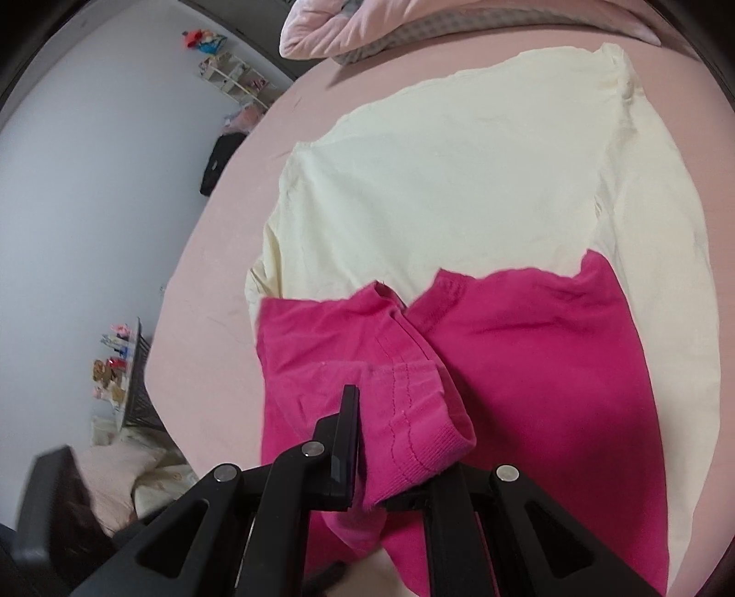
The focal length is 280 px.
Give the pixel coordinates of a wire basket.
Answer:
(137, 381)

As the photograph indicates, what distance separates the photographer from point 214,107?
154.1 cm

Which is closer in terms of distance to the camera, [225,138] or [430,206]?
[430,206]

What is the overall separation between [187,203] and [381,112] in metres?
1.930

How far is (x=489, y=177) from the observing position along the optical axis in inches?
7.76

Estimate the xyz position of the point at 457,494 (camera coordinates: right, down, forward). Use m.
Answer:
(0.023, 0.044, 0.059)

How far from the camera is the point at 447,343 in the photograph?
0.163 meters

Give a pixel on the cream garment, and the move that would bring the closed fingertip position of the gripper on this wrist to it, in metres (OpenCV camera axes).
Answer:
(459, 174), offset (0.080, -0.163, 0.086)

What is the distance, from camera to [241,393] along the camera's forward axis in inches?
11.54

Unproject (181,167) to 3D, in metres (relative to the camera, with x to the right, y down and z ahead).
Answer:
(-1.353, -1.110, 1.519)

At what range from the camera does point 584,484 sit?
0.300 feet

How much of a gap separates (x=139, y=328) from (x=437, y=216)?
1535 mm

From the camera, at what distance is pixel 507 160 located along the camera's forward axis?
0.190m

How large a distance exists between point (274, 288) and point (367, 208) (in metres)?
0.137

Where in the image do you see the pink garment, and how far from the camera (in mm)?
(528, 367), 130 mm

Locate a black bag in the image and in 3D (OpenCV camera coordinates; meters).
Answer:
[220,160], at (-1.019, -1.106, 1.554)

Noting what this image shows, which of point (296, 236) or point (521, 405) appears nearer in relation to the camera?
point (521, 405)

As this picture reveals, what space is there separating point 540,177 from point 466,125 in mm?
116

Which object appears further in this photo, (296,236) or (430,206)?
(296,236)

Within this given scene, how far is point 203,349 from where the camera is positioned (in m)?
0.398

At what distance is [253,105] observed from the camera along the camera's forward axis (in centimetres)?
159.2
